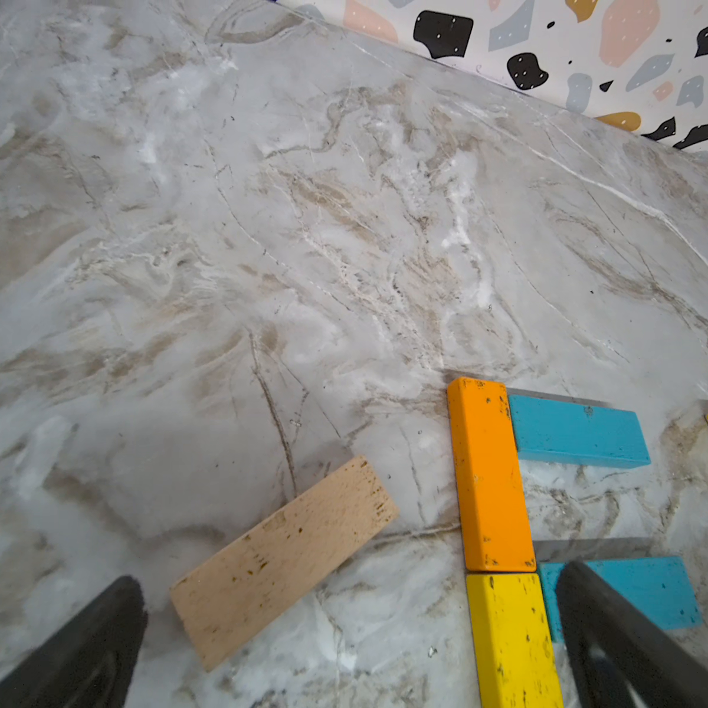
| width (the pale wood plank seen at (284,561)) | 3.0 cm |
